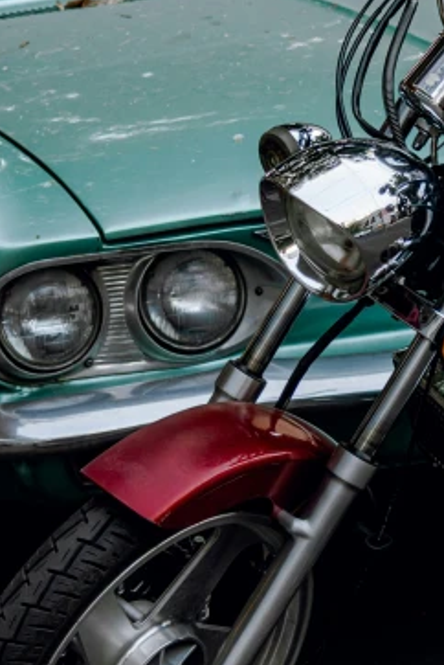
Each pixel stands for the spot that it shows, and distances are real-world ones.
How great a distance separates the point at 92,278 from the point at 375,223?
826 mm

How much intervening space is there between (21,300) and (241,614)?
0.74 metres

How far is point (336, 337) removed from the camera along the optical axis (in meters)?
3.60

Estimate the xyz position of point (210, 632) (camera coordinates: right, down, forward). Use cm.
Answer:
(-2, 49, 334)

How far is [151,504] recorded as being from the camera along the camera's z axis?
121 inches

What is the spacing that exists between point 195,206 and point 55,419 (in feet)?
1.46

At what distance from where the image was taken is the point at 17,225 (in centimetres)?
355

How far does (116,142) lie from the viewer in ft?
12.3

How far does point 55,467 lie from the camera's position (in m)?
3.60

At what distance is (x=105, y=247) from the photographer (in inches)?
140

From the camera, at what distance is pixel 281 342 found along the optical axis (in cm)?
344

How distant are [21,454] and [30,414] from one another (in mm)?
79

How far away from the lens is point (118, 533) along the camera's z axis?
10.3 ft

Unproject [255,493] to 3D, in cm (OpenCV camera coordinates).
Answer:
(5, 25, 316)

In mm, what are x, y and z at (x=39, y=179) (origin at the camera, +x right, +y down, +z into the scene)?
(-321, -270, 3642)

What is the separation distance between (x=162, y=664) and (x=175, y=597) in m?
0.11

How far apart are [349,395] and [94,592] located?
0.75m

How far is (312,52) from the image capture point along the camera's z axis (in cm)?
414
